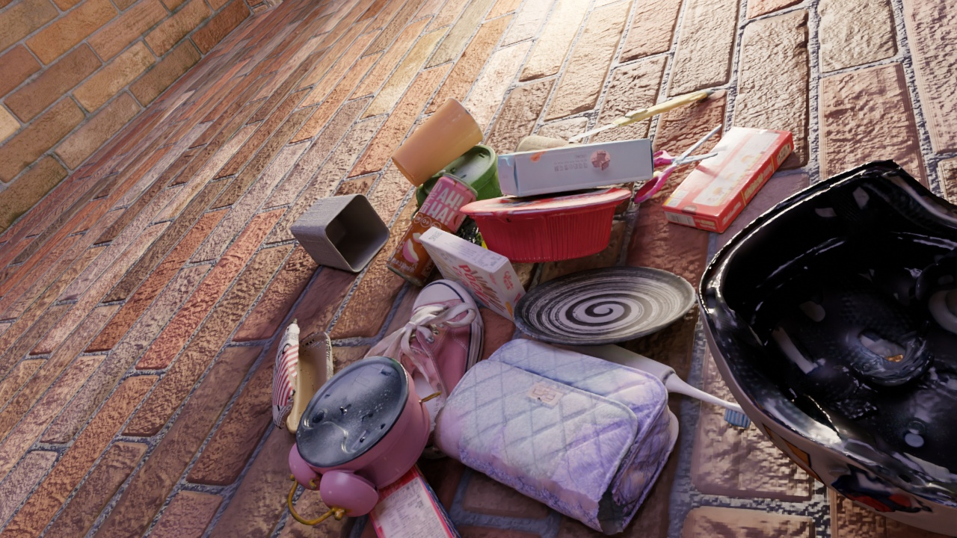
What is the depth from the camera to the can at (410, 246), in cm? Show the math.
Opposite edges: (462, 181), (401, 277)
Actual size parallel to the image plane ≈ 15.0 cm
Apparent size = √((462 − 401)² + (277 − 181)²) = 114 px
Focal length ≈ 690 px
Depth = focal length × actual size / apparent size = 690 × 15.0 / 114 = 90.8 cm
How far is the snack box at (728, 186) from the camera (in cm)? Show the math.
Opposite edges: (769, 129), (686, 226)
Actual size parallel to the image plane ≈ 14.4 cm
Apparent size = √((769 − 686)² + (226 − 129)²) = 128 px
Depth = focal length × actual size / apparent size = 690 × 14.4 / 128 = 77.6 cm
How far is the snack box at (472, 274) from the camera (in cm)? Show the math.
Opposite edges: (423, 232), (520, 298)
Actual size parallel to the image plane ≈ 13.7 cm
Apparent size = √((520 − 423)² + (298 − 232)²) = 117 px
Depth = focal length × actual size / apparent size = 690 × 13.7 / 117 = 80.8 cm
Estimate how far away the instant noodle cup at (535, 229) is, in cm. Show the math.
Opposite edges: (461, 210), (629, 195)
Actual size parallel to the image plane ≈ 19.2 cm
Apparent size = √((629 − 461)² + (210 − 195)²) = 169 px
Depth = focal length × actual size / apparent size = 690 × 19.2 / 169 = 78.4 cm
